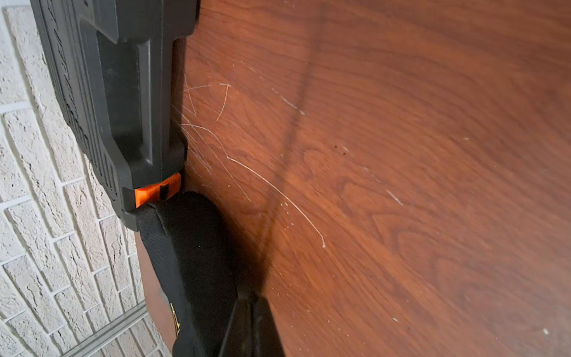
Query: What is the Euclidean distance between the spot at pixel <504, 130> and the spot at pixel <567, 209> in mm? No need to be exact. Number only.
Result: 34
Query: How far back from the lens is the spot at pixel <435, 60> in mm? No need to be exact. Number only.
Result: 123
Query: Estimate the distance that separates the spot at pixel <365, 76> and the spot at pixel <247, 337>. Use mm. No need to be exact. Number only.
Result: 123
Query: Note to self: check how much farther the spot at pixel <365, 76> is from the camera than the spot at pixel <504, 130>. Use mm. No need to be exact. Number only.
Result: 25
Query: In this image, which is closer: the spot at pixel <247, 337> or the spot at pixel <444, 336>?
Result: spot at pixel <247, 337>
